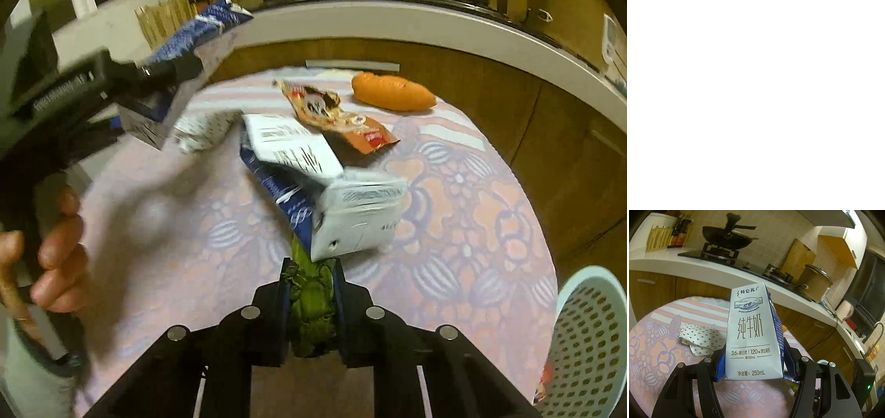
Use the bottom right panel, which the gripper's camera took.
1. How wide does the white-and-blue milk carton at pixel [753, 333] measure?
approx. 0.061 metres
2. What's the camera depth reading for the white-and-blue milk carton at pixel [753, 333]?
approx. 0.098 metres
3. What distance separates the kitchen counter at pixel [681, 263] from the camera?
approx. 0.200 metres
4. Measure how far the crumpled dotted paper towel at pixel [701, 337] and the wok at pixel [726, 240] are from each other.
approx. 0.437 metres
